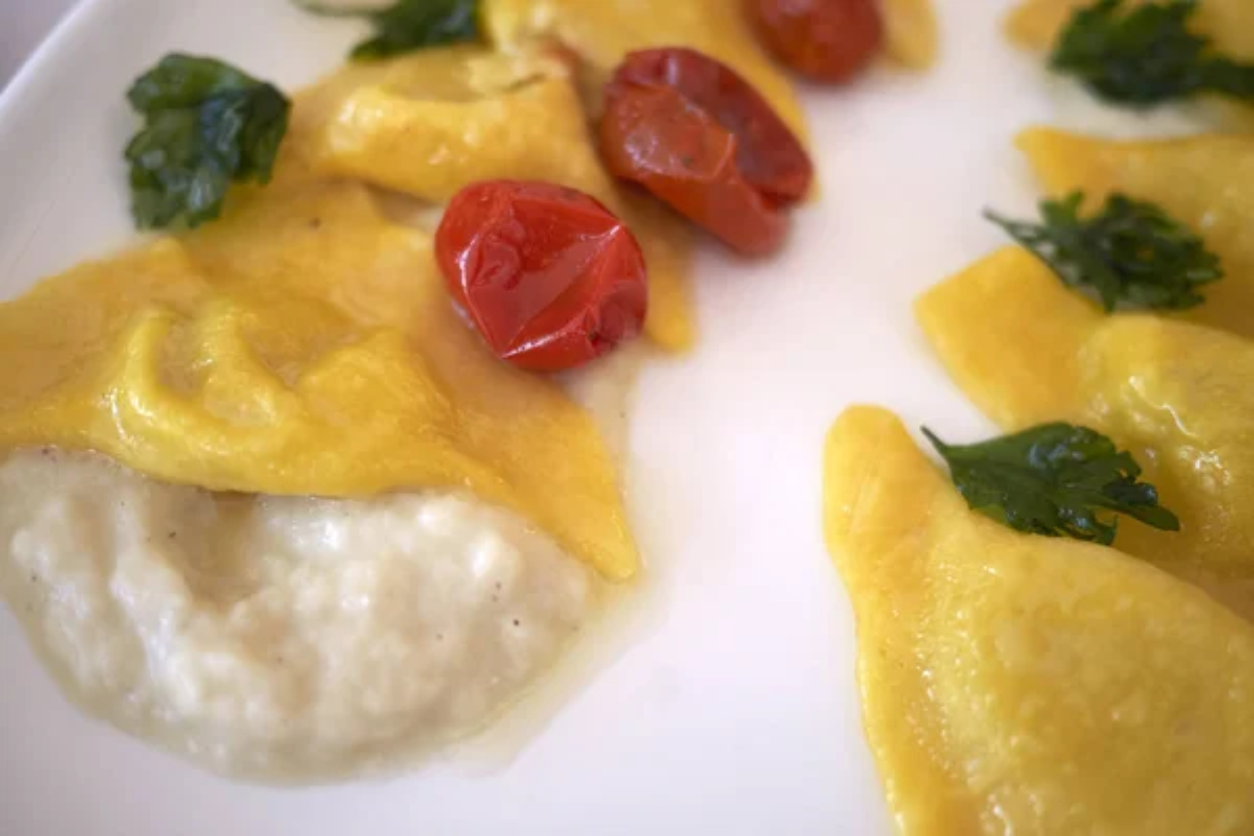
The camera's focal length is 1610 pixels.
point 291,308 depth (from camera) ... 7.3 inches
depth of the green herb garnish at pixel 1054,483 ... 7.4 inches
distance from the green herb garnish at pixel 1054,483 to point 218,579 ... 3.8 inches
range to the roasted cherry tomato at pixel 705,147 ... 8.0 inches
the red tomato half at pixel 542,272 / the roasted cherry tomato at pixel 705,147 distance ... 1.2 inches
